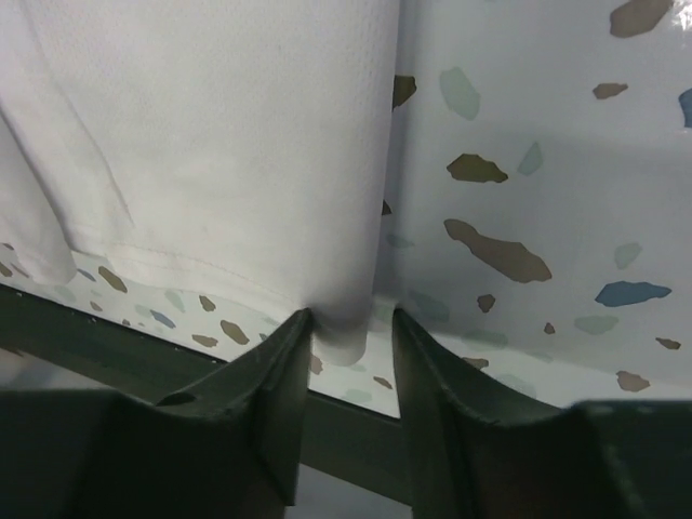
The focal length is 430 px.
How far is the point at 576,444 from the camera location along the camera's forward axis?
0.031 meters

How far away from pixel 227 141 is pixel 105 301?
0.172 meters

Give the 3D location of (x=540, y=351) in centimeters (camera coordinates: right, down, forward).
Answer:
(5.9, 2.7, 13.5)

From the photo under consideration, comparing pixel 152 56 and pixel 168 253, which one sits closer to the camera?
pixel 152 56

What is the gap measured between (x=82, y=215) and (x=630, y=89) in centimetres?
19.4

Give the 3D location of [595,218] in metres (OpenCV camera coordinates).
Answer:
(0.054, -0.011, 0.095)

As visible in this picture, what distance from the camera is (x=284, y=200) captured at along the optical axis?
12.4 cm

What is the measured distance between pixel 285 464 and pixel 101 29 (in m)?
0.114

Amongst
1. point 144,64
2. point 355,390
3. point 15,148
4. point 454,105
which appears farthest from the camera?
point 355,390

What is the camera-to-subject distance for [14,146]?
0.518 feet

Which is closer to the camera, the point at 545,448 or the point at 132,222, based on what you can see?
the point at 545,448

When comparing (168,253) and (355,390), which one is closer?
(168,253)

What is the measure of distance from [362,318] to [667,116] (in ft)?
0.334

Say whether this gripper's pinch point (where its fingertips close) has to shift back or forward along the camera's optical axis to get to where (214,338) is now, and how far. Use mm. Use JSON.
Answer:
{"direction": "forward", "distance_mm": 71}

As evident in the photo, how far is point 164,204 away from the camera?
0.484 ft

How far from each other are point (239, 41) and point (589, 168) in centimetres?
8.1

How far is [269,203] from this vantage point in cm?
12.8

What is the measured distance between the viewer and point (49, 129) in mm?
144

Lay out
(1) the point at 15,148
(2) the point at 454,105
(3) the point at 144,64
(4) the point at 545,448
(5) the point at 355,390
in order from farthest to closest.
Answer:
(5) the point at 355,390, (1) the point at 15,148, (3) the point at 144,64, (2) the point at 454,105, (4) the point at 545,448

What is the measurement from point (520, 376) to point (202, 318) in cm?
14.6

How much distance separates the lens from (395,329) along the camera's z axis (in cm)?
12.6

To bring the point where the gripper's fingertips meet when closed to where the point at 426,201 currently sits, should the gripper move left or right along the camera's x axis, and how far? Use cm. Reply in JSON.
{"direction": "right", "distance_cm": 2.0}

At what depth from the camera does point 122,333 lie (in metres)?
0.261

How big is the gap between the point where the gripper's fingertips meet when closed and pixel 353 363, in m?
0.033

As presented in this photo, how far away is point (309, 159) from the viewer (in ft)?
0.361

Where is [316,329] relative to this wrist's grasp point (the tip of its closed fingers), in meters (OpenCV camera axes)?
(-0.013, 0.006, 0.014)

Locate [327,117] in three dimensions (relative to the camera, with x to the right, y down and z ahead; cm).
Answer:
(-0.6, -3.5, 9.9)
